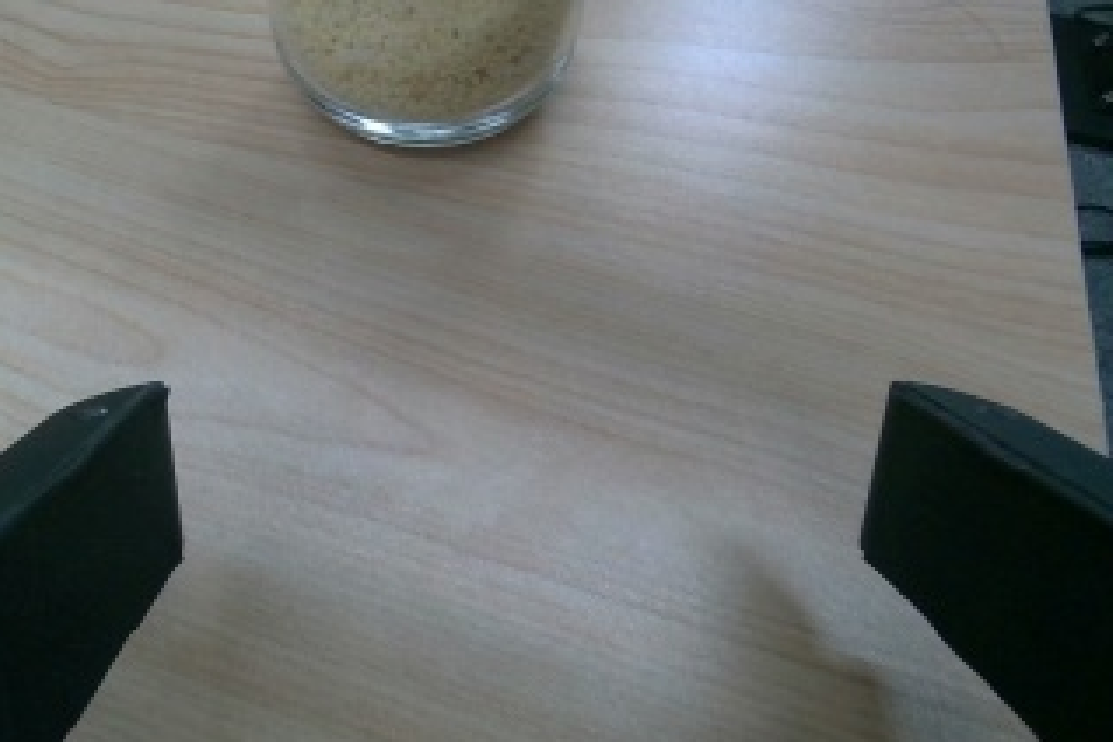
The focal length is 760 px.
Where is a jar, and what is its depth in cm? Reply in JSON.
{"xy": [428, 29], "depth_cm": 12.6}
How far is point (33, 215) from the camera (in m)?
0.142
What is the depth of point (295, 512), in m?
0.113
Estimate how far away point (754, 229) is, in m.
0.143
